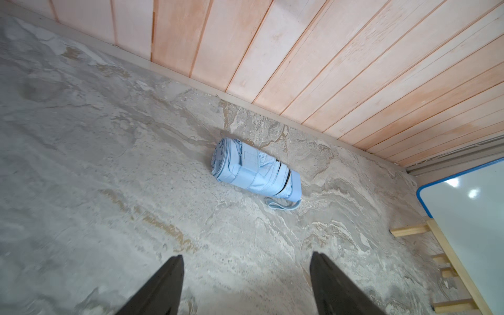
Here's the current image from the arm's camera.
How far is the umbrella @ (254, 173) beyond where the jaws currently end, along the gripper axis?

150 mm from the fingertips.

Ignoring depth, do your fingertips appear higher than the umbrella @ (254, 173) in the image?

No.

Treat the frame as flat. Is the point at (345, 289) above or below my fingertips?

The point at (345, 289) appears below the fingertips in the frame.

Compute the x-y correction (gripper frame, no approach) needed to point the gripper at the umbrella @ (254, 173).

Move 10 mm to the right and 37 mm down.

